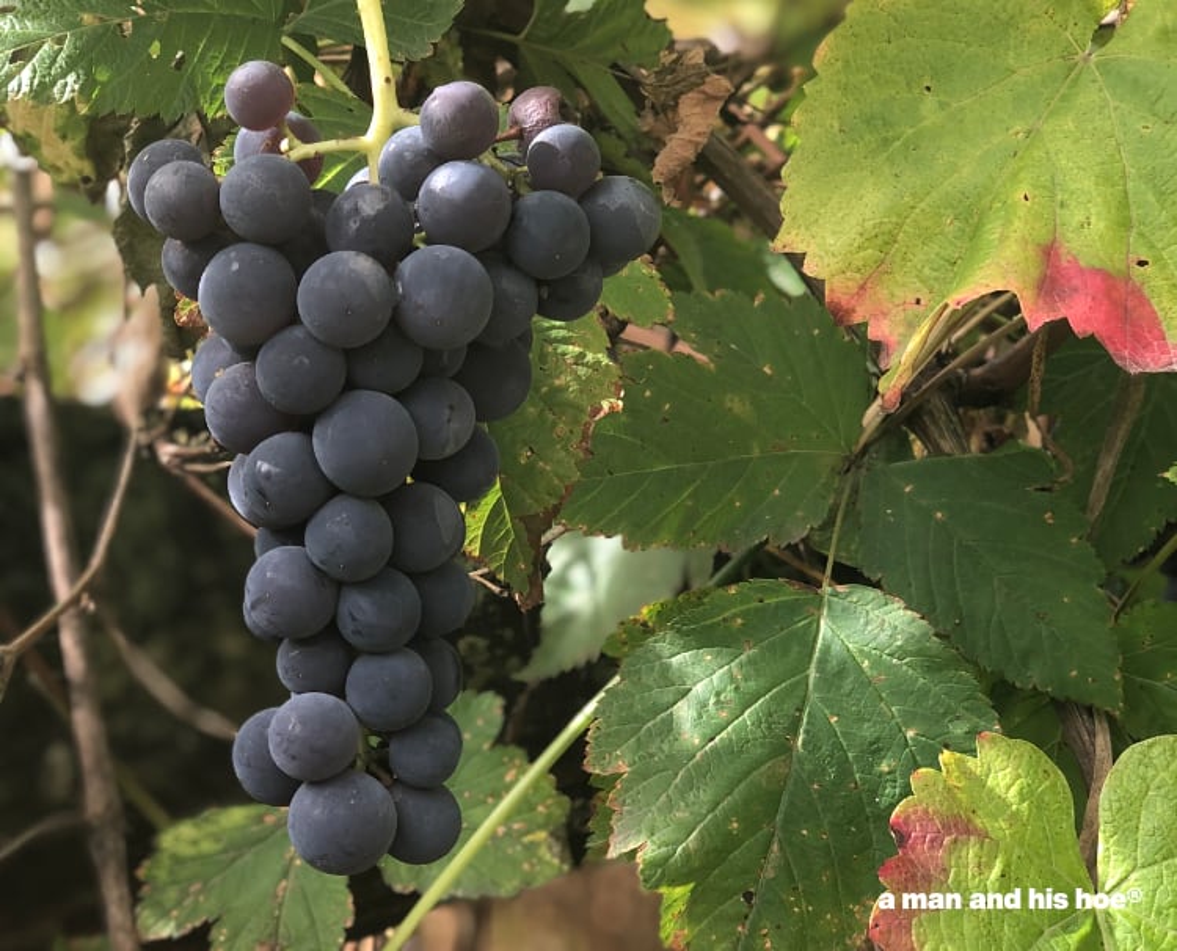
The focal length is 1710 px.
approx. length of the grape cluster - 12.1 cm
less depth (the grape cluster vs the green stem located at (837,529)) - the grape cluster
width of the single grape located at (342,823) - 1.6 cm
